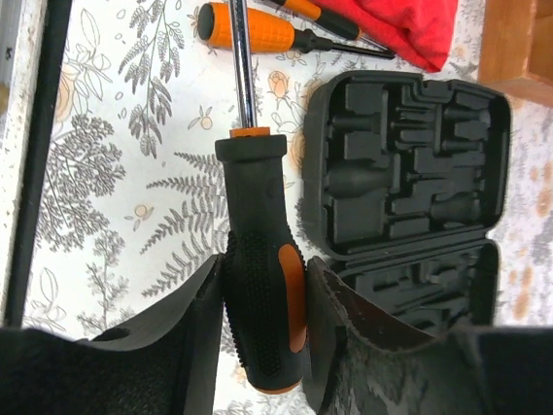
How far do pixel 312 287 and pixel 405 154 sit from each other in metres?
0.256

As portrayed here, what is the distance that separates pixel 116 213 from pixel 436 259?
298 mm

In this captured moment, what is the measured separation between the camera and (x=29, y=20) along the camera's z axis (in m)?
0.200

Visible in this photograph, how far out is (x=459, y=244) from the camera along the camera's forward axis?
37.9 centimetres

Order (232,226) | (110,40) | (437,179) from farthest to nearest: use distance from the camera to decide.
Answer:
(437,179) > (110,40) > (232,226)

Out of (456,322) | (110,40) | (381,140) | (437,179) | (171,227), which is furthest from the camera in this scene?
(456,322)

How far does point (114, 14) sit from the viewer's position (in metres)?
0.221

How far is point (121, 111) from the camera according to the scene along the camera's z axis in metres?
0.229

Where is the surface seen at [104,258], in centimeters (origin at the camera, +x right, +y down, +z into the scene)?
(-10.8, 3.2, 23.4)

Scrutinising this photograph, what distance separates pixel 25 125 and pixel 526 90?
18.83 inches

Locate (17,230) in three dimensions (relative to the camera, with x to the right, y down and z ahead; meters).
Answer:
(-0.146, 0.013, 0.208)

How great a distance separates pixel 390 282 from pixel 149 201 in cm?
22.1

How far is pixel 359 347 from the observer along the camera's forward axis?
0.206ft

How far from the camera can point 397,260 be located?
0.331 meters

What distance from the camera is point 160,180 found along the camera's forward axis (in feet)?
0.810

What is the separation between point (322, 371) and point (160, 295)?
178mm

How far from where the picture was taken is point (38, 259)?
214mm

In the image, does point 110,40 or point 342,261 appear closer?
point 110,40

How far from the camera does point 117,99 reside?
0.227m

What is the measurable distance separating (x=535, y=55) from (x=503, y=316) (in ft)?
1.071

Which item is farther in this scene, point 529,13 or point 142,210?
point 529,13

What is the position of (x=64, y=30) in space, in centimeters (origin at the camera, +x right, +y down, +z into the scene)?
(-11.9, -9.9, 21.0)

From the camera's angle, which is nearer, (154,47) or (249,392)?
(154,47)
